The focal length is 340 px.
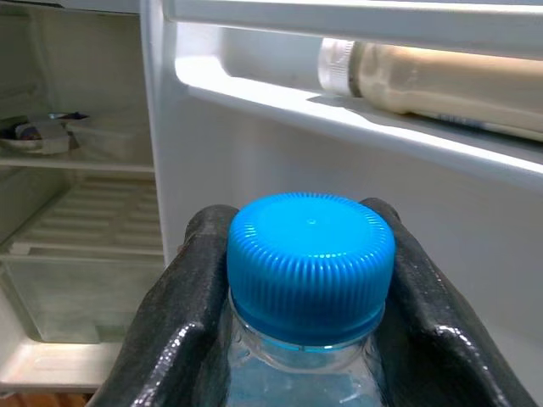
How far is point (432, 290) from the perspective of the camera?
0.06m

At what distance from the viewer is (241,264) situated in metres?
0.06

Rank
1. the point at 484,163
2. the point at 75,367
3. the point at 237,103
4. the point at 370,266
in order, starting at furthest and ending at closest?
1. the point at 75,367
2. the point at 237,103
3. the point at 484,163
4. the point at 370,266

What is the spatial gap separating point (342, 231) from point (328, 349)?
0.071 ft

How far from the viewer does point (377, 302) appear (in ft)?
0.20

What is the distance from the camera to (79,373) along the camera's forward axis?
65.3 cm

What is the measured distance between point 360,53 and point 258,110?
0.212 ft

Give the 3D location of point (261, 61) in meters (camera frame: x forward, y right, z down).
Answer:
(0.264, -0.007, -0.109)

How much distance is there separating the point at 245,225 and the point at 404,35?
0.371 feet

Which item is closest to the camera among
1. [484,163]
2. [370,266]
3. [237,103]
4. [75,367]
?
[370,266]

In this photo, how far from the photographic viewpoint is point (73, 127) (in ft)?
1.69

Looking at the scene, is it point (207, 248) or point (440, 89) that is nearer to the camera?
point (207, 248)

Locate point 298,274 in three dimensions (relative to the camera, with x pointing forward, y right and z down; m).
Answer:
(0.056, 0.005, 0.012)

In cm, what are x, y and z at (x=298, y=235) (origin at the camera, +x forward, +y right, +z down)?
(6.3, 0.5, 0.6)

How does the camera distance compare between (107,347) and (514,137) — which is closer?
(514,137)

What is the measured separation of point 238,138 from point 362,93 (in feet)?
0.36

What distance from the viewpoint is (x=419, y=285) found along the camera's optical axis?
2.46 inches

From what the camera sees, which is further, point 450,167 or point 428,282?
point 450,167

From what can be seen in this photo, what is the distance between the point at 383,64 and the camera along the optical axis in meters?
0.16

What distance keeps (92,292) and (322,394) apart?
0.69 metres

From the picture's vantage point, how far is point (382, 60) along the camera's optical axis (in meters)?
0.16

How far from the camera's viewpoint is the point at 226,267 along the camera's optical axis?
6.8cm

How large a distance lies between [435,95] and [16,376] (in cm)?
84.1
